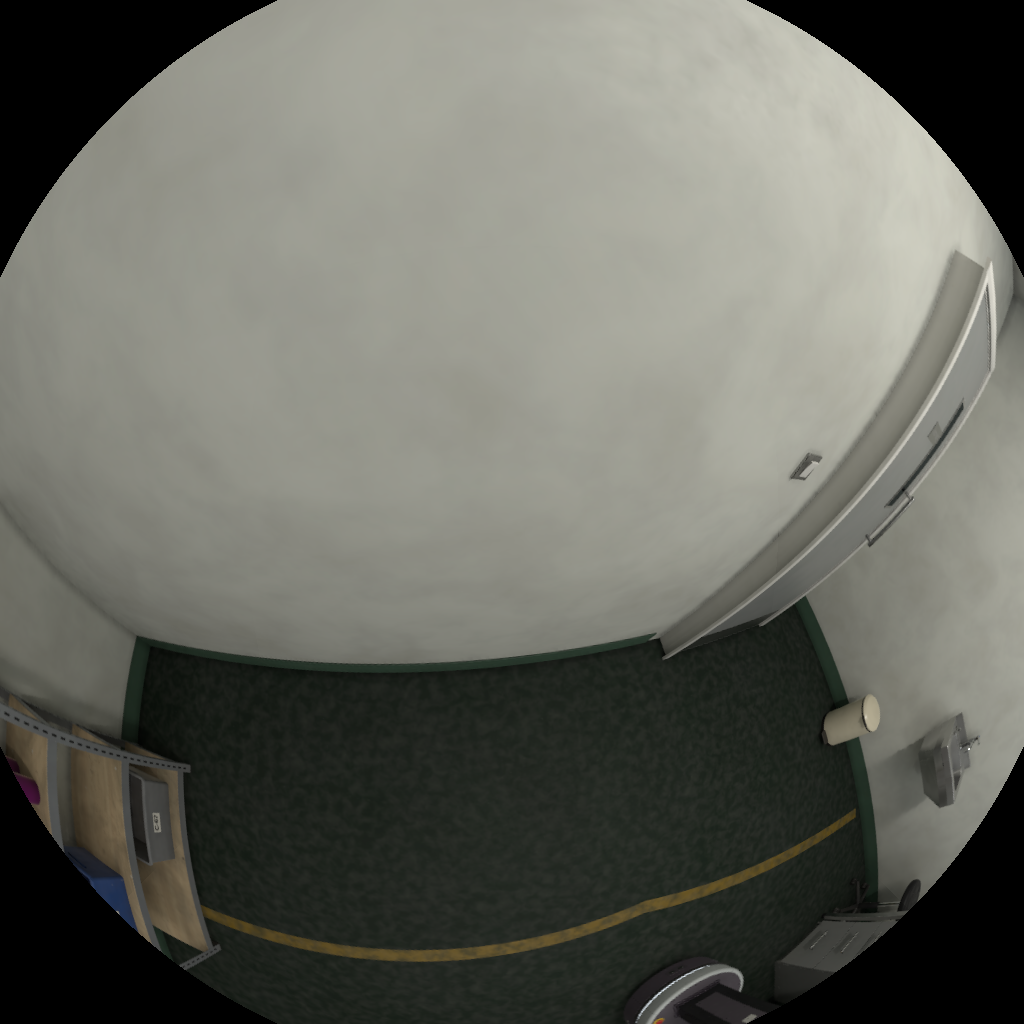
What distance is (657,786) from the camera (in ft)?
3.456

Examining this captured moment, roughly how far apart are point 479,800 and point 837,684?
2389 mm

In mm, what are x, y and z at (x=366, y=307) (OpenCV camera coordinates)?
(-152, -213, 287)

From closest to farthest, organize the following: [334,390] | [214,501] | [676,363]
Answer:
1. [334,390]
2. [676,363]
3. [214,501]

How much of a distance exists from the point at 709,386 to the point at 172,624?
1731mm

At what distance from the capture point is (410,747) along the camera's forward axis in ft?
3.503

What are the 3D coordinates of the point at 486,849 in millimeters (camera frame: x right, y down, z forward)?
(-96, 1277, 827)

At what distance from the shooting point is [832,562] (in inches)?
43.41

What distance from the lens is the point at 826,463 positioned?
643 mm

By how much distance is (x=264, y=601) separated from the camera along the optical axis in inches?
27.56

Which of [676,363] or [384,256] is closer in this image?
[384,256]

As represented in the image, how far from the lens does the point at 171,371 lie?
0.251 meters

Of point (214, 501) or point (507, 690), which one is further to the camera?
point (507, 690)

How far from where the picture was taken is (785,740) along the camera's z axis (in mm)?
1175

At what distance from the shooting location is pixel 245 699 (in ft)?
3.249

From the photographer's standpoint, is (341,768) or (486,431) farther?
(341,768)

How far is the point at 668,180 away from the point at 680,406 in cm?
32.5

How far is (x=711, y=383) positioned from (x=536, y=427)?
0.280 metres

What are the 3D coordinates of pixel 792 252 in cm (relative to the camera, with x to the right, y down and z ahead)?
(38.6, -35.7, 25.0)

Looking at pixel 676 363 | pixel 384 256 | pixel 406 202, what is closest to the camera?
pixel 406 202

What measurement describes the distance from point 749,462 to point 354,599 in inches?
37.20

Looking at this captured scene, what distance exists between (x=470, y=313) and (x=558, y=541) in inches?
18.61

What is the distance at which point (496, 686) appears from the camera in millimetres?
1306
